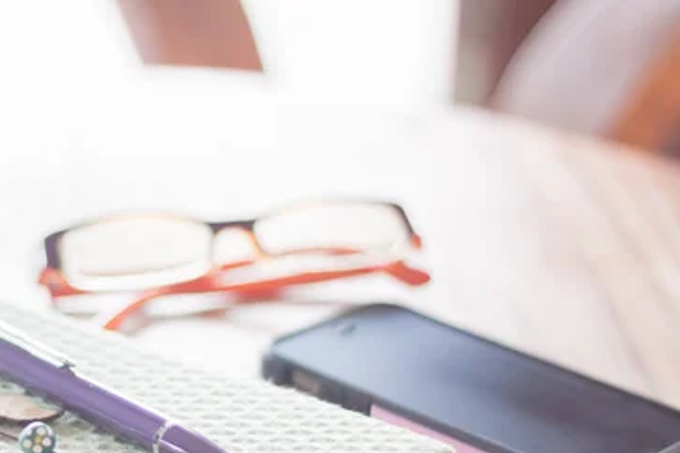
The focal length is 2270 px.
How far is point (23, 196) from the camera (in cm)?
88.4
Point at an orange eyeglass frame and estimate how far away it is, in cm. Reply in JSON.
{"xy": [220, 269], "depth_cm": 82.0}
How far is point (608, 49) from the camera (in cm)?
104.1
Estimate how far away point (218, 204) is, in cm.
88.5
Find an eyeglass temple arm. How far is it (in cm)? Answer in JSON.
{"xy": [258, 288], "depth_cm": 81.0}
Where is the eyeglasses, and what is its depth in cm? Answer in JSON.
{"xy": [200, 265], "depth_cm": 81.9}
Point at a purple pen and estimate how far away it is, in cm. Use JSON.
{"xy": [88, 398], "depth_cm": 66.3}
